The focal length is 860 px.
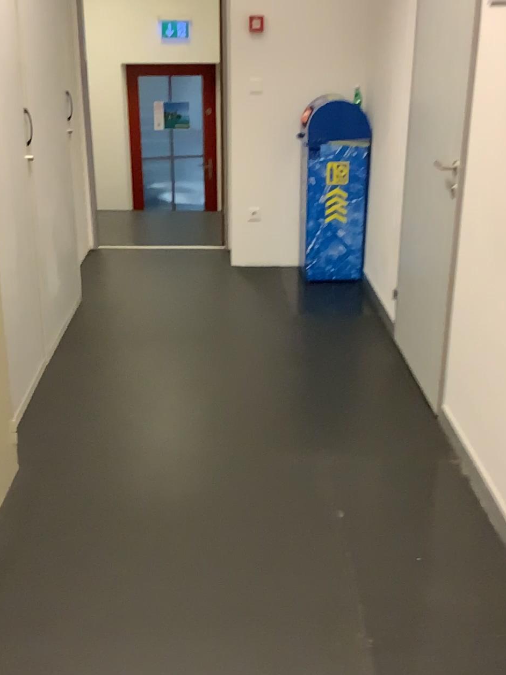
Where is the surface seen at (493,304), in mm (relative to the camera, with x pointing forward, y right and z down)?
(2821, 791, -108)

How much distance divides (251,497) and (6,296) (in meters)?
1.06

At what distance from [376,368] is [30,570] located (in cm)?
199

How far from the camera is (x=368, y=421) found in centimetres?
348

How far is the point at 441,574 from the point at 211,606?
2.22ft

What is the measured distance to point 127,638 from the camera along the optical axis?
87.9 inches

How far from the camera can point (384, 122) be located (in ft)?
15.8

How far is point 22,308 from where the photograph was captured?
3.25 meters

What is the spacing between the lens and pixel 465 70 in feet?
10.2

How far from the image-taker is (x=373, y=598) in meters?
2.40

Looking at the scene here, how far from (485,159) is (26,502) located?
1.92 meters

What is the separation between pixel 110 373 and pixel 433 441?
150 cm

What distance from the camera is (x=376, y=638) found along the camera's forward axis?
224 cm

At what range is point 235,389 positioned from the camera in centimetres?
377

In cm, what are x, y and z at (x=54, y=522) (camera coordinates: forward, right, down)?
(276, -63, 59)

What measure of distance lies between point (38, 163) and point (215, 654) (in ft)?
8.03

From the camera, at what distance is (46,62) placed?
415 centimetres

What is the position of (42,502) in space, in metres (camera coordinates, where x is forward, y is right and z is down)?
(2.87, -0.70, 0.55)
